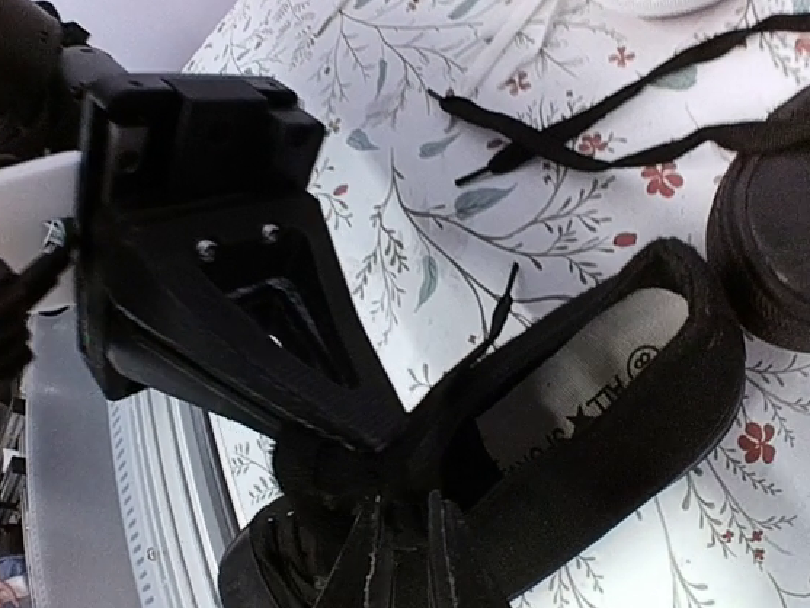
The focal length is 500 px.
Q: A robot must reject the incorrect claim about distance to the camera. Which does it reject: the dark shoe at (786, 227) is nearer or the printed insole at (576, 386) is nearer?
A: The printed insole is nearer.
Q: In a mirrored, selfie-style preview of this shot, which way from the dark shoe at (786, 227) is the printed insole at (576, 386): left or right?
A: Right.
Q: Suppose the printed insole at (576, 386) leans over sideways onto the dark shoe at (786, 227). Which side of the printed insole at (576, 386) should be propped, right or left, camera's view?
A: Right.
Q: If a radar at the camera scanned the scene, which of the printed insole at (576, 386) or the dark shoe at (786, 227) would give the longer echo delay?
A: The printed insole.
